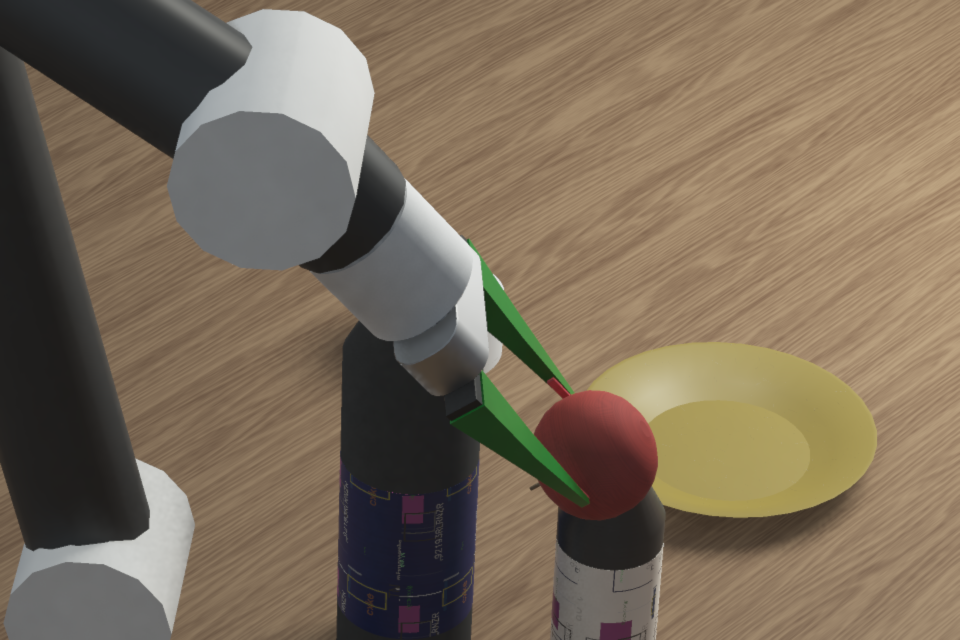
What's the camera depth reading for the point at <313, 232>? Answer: 2.05m.
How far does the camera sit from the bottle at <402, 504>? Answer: 2.44m.
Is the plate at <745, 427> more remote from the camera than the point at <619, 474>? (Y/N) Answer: Y.
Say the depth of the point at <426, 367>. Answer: 2.14m.
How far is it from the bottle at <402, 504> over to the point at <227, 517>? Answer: 0.26m.
